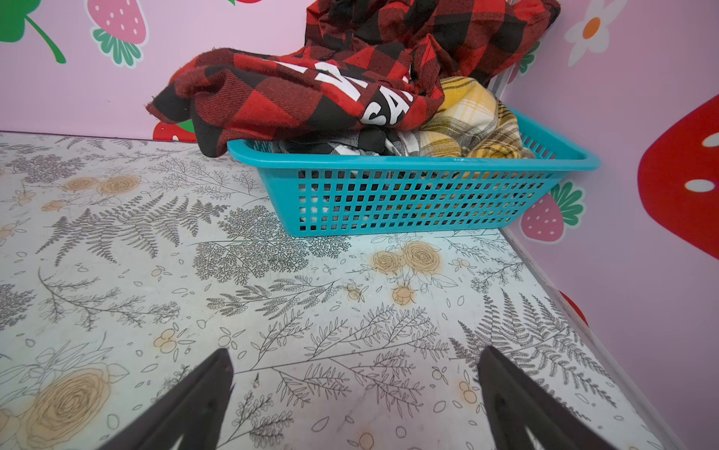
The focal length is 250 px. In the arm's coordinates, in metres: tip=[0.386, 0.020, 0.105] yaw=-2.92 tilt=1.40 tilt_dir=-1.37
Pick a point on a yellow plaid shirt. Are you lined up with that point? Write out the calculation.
Yellow plaid shirt: at (466, 125)
Where the gripper would land, going straight down: (335, 445)
Offset right in the picture ≈ 0.141 m
Offset up in the picture ≈ 0.268 m
Picture right, in the arm's axes = (cos(yaw), sin(yaw)) = (cos(-2.92), sin(-2.92)) = (-0.976, -0.220)
Picture up, in the arm's axes = (-sin(yaw), cos(yaw)) = (0.220, -0.976)
Move = offset right × picture right + offset up × picture up = 0.141 × (-0.976, -0.220) + 0.268 × (0.220, -0.976) = (-0.079, -0.293) m
New position = tip + move = (0.386, 0.020) + (-0.079, -0.293) = (0.307, -0.273) m
Length of the move = √((-0.079)² + (-0.293)²) = 0.303 m
Lined up (within 0.02 m)? 0.303 ≥ 0.02, so no
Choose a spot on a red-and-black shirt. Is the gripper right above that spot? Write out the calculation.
Red-and-black shirt: at (296, 101)
Where the gripper would land, going straight down: (335, 445)
Offset right in the picture ≈ -0.047 m
Offset up in the picture ≈ 0.153 m
Picture right, in the arm's axes = (cos(yaw), sin(yaw)) = (cos(-2.92), sin(-2.92)) = (-0.976, -0.220)
Picture up, in the arm's axes = (-sin(yaw), cos(yaw)) = (0.220, -0.976)
Move = offset right × picture right + offset up × picture up = -0.047 × (-0.976, -0.220) + 0.153 × (0.220, -0.976) = (0.080, -0.139) m
New position = tip + move = (0.386, 0.020) + (0.080, -0.139) = (0.466, -0.119) m
Length of the move = √(0.080² + (-0.139)²) = 0.160 m
Lined up (within 0.02 m)? 0.160 ≥ 0.02, so no
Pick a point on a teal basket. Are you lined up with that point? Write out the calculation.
Teal basket: at (408, 195)
Where the gripper would land, going straight down: (335, 445)
Offset right in the picture ≈ 0.057 m
Offset up in the picture ≈ 0.162 m
Picture right, in the arm's axes = (cos(yaw), sin(yaw)) = (cos(-2.92), sin(-2.92)) = (-0.976, -0.220)
Picture up, in the arm's axes = (-sin(yaw), cos(yaw)) = (0.220, -0.976)
Move = offset right × picture right + offset up × picture up = 0.057 × (-0.976, -0.220) + 0.162 × (0.220, -0.976) = (-0.020, -0.171) m
New position = tip + move = (0.386, 0.020) + (-0.020, -0.171) = (0.366, -0.151) m
Length of the move = √((-0.020)² + (-0.171)²) = 0.172 m
Lined up (within 0.02 m)? 0.172 ≥ 0.02, so no
